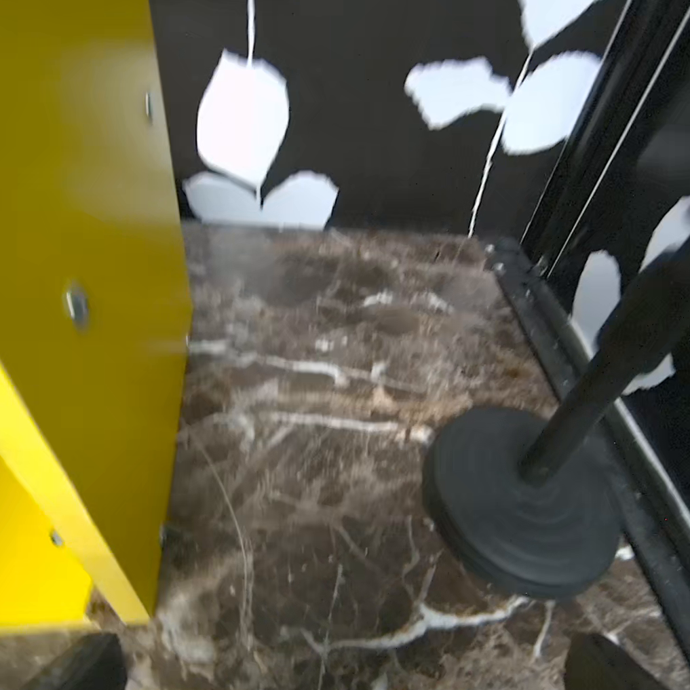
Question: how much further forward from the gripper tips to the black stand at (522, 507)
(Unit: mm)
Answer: 127 mm

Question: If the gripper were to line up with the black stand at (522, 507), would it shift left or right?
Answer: right

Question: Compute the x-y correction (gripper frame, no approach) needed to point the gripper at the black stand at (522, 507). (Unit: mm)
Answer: right 95 mm / down 71 mm

